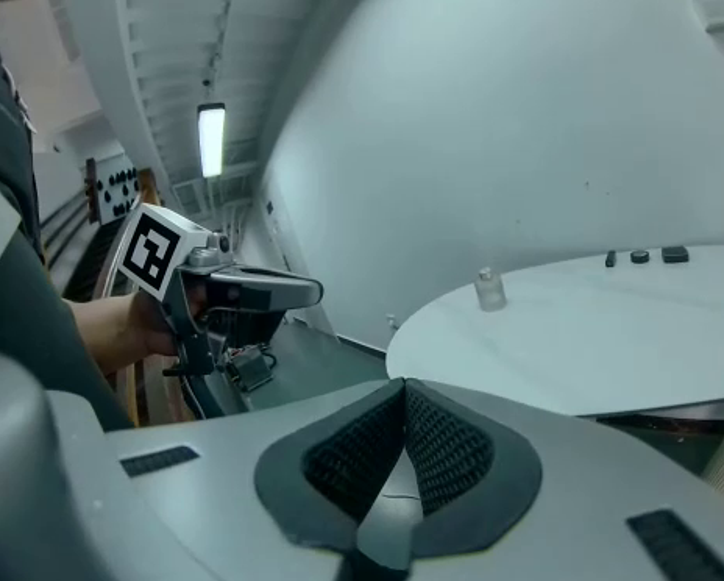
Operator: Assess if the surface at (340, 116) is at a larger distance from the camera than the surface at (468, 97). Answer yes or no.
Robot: yes
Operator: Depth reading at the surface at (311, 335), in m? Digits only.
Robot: 3.34
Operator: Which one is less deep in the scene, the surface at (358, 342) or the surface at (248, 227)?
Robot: surface at (358, 342)
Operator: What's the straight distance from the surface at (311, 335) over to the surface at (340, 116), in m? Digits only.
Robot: 2.76
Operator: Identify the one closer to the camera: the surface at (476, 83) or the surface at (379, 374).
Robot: surface at (476, 83)
